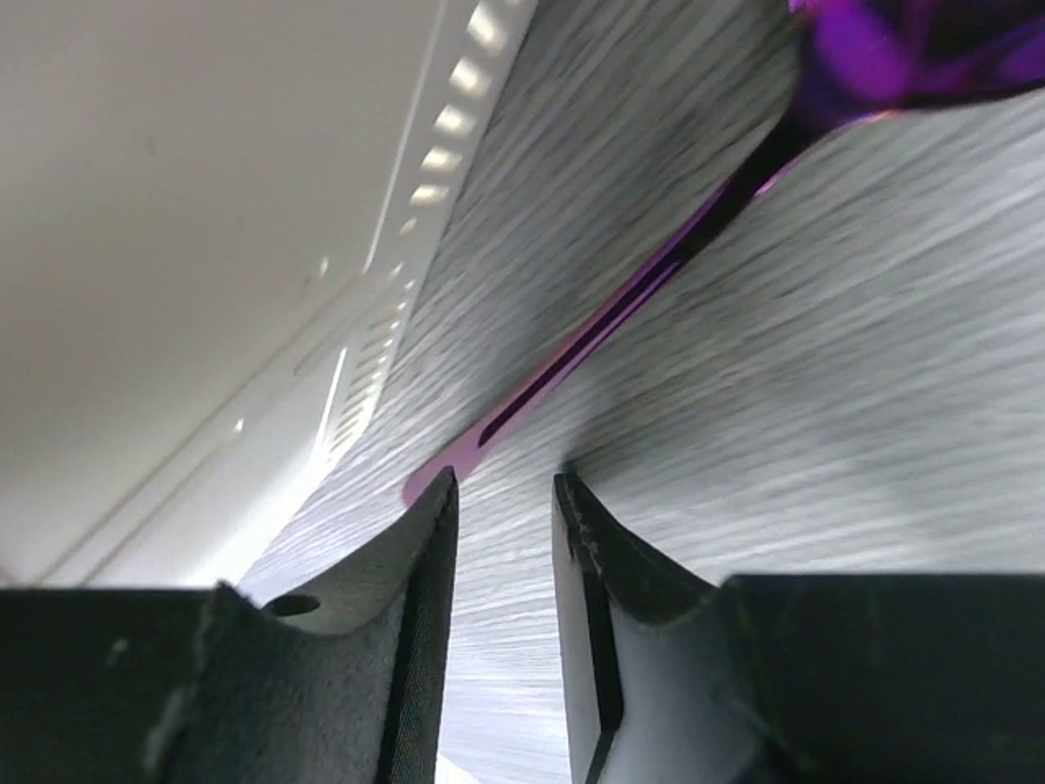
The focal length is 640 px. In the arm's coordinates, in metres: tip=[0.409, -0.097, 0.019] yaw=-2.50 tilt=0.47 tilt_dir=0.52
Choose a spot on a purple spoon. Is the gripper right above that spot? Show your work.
Purple spoon: pixel (876, 57)
Spot straight below the gripper: (517, 461)
Error right in the image ≈ 0.043 m
Error up in the image ≈ 0.098 m
Image right, in the arm's axes = (cos(yaw), sin(yaw)) = (cos(-2.50), sin(-2.50)) = (-0.801, -0.598)
Image up, in the arm's axes = (-sin(yaw), cos(yaw)) = (0.598, -0.801)
Move = error right × image right + error up × image up = 0.043 × (-0.801, -0.598) + 0.098 × (0.598, -0.801) = (0.024, -0.104) m
Target = tip + move = (0.409, -0.097) + (0.024, -0.104) = (0.433, -0.201) m
Distance to move = √(0.024² + (-0.104)²) = 0.107 m
Lined up (within 0.02 m)? 0.107 ≥ 0.02, so no
